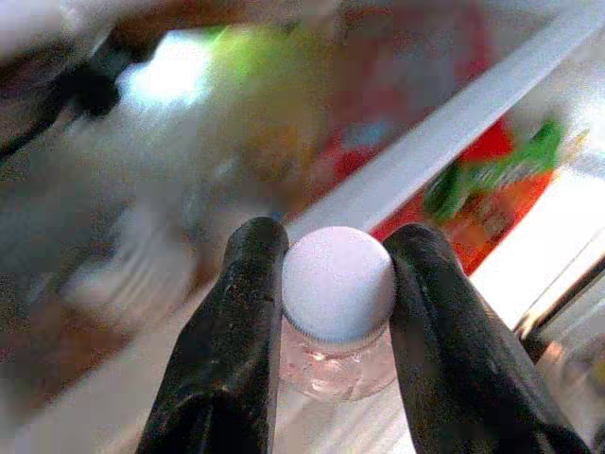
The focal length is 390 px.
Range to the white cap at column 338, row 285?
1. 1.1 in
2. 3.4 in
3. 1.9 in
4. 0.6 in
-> 2
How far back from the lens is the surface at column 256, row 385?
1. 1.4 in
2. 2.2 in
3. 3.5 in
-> 2
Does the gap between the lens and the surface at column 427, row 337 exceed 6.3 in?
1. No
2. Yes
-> 1
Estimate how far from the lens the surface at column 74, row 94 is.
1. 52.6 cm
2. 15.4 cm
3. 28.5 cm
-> 3
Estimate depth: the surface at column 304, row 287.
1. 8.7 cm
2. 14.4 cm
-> 1
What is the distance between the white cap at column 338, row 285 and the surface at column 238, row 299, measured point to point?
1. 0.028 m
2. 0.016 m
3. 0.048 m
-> 1
